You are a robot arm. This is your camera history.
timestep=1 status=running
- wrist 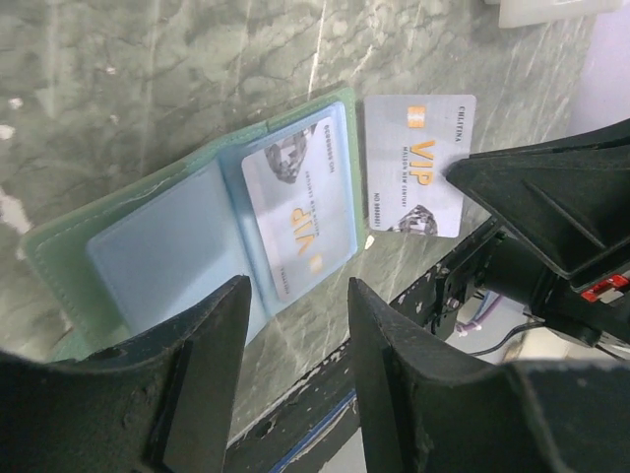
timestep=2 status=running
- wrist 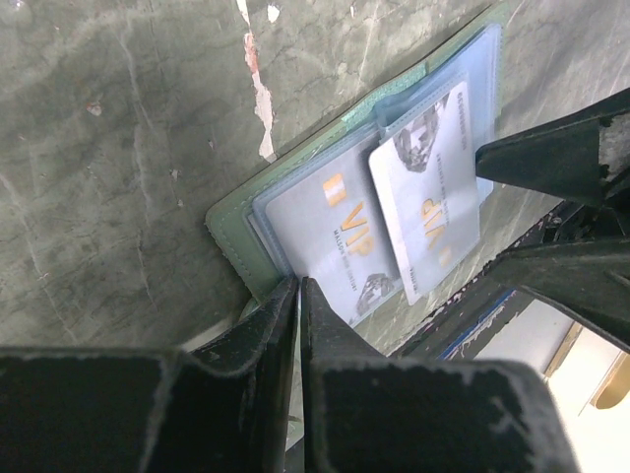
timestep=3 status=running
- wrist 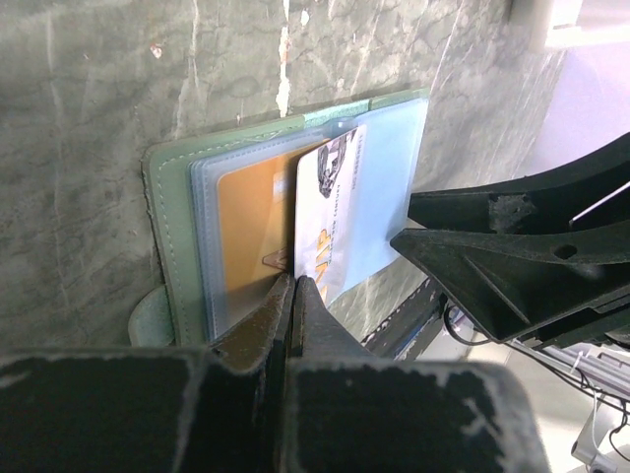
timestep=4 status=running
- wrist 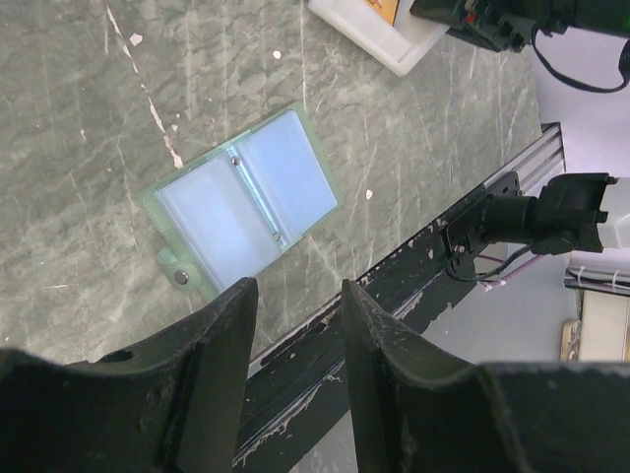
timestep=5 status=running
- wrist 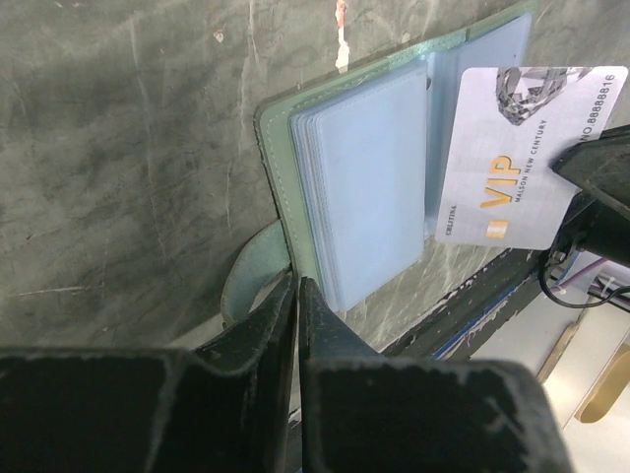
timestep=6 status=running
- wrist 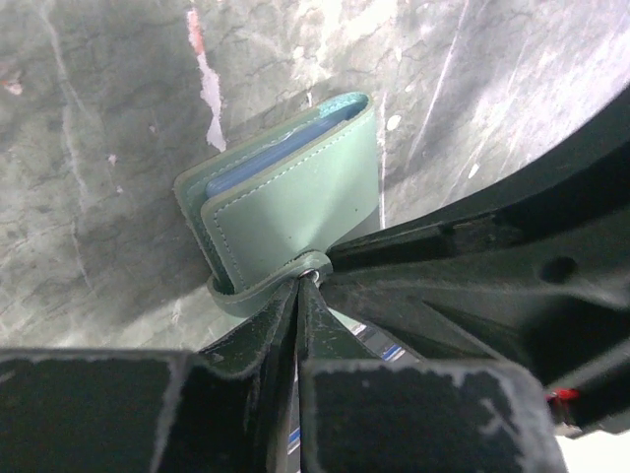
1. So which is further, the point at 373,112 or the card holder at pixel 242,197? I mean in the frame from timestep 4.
point at 373,112
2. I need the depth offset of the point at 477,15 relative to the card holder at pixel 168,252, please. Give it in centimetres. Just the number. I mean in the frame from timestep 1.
12.1
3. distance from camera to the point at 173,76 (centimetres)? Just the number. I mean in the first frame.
13.8
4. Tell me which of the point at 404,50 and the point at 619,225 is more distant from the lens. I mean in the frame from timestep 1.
point at 404,50
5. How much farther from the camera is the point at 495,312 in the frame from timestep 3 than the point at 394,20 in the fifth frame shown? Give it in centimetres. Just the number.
7.0
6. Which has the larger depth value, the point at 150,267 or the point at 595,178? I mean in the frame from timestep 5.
point at 595,178
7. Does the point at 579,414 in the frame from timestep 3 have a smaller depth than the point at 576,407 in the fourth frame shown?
no
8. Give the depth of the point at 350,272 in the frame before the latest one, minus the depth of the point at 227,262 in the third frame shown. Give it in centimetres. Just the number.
4.1
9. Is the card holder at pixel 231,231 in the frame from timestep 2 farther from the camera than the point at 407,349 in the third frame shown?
no
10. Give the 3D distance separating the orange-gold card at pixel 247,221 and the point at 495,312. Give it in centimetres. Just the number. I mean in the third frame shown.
15.3
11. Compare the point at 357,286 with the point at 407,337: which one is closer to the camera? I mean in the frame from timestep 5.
point at 357,286
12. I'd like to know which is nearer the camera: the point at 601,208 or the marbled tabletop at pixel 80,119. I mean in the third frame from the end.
marbled tabletop at pixel 80,119
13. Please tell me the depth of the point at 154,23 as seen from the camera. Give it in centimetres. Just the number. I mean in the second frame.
8.9
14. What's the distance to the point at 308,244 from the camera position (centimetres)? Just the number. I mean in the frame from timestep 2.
14.4
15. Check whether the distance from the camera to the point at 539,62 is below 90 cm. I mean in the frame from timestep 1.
yes
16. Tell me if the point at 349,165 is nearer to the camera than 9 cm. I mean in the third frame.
no
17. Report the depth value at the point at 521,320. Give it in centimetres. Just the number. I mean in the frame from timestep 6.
12.4
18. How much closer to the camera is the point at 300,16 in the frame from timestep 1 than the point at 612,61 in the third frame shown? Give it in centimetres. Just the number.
39.5
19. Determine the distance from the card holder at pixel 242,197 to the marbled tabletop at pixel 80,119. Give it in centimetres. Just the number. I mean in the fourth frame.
11.7
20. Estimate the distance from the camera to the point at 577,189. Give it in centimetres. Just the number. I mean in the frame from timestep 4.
42.2
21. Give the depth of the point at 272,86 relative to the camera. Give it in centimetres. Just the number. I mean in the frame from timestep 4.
32.2
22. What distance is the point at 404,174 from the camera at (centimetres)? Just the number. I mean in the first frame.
21.4
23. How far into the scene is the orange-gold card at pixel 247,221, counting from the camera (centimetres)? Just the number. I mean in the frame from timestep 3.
12.6
